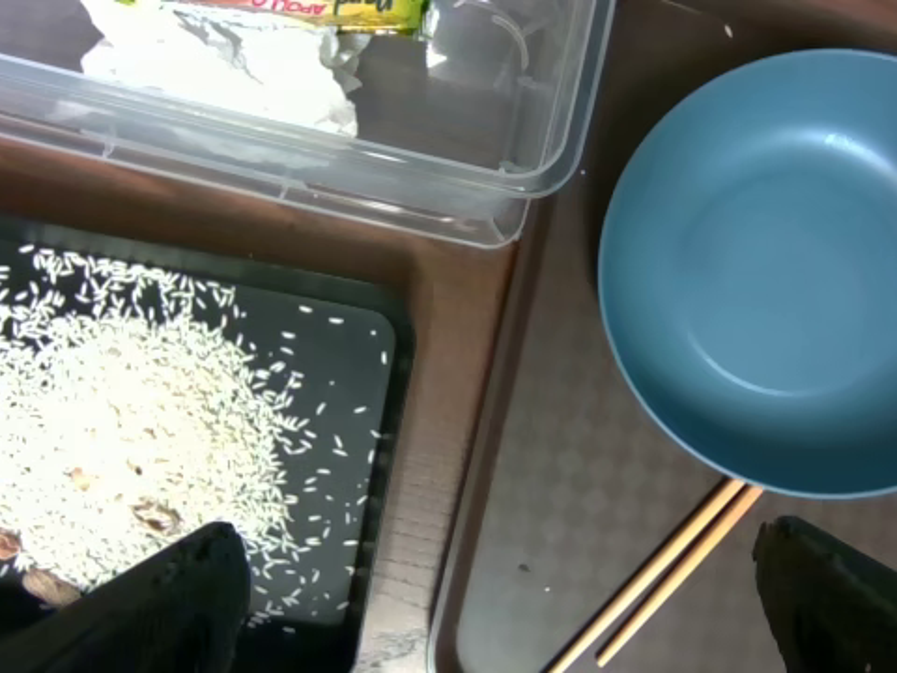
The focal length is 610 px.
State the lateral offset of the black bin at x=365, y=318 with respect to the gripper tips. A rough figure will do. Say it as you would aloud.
Seven centimetres to the left.
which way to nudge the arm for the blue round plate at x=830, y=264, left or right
Right.
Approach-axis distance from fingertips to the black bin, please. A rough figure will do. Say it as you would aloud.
Twenty-one centimetres.
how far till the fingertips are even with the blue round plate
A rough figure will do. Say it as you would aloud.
Twenty-four centimetres.
